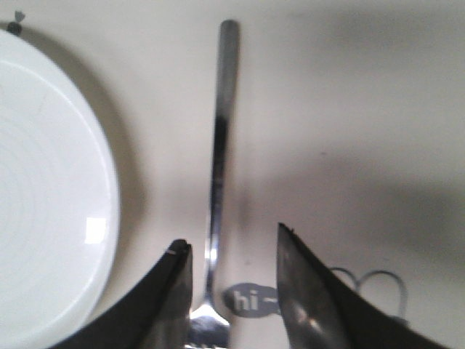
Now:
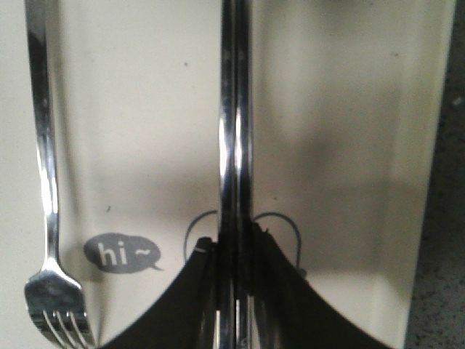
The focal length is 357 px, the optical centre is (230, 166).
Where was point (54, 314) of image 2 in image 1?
[202, 347]
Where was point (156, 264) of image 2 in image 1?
hidden
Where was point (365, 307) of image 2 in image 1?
out of view
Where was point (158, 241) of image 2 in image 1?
hidden
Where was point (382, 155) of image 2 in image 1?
out of view
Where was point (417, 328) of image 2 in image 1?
out of view
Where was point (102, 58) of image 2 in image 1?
[258, 150]
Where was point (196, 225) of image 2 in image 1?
hidden
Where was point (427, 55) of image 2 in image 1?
out of view
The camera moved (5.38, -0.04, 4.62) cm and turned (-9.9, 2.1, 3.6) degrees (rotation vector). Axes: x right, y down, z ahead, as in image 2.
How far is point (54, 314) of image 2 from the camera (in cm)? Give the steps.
In image 1: (202, 347)
Lens distortion: small
With the camera's turn undone = (202, 347) rotated by (9.9, -2.1, -3.6) degrees = (200, 277)
Shift in x = 200 - 54 = 146 px
Pixels from centre = 200 - 230 = -30 px
Depth = (focal length * move right - pixels from centre * move ahead) / shift = (357 * 5.38 - (-30) * 4.62) / 146 = (1920.66 - (-138.6)) / 146 = 2059.26 / 146 = 14.1 cm
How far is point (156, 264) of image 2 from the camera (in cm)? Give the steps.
In image 1: hidden, so can't triangulate
Depth: about 15.0 cm
